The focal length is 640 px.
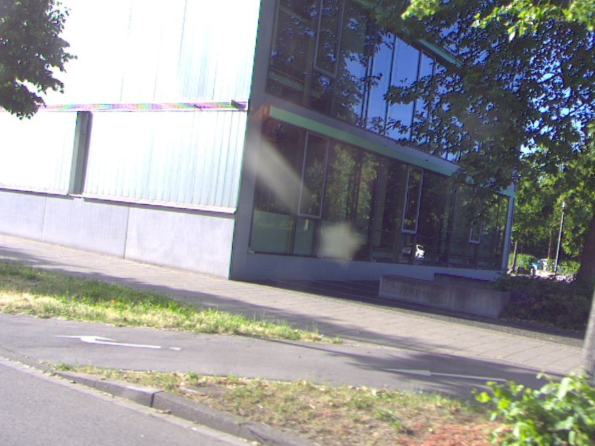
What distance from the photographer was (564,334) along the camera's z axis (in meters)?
11.4

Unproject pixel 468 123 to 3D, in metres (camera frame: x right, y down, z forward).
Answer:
(3.58, -2.02, 13.12)

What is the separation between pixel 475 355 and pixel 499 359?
0.33 metres

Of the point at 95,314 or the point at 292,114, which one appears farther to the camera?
the point at 292,114

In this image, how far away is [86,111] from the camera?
18831mm

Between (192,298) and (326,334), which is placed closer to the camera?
(326,334)

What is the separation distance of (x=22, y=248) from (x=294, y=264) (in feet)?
22.7

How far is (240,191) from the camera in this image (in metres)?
15.0

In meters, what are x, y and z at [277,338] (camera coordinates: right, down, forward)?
(-0.25, 1.49, 8.72)

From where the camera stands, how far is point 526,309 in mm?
12991

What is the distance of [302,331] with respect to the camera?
9.29 meters

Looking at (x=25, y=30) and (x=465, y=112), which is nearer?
(x=25, y=30)

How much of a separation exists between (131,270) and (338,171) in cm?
610

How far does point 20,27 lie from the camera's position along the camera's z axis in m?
10.8

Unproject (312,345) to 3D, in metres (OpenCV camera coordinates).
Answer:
(0.21, 1.53, 8.35)

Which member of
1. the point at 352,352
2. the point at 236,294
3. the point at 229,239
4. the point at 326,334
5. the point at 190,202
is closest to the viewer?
the point at 352,352

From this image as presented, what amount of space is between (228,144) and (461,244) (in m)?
12.1

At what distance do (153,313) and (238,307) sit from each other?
1621mm

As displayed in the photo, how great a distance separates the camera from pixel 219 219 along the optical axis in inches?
595

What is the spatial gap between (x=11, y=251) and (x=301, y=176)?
23.2 ft

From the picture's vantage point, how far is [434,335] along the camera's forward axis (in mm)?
9740

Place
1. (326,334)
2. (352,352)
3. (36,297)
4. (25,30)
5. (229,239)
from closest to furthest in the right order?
(352,352), (326,334), (36,297), (25,30), (229,239)

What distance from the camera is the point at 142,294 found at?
11034 millimetres
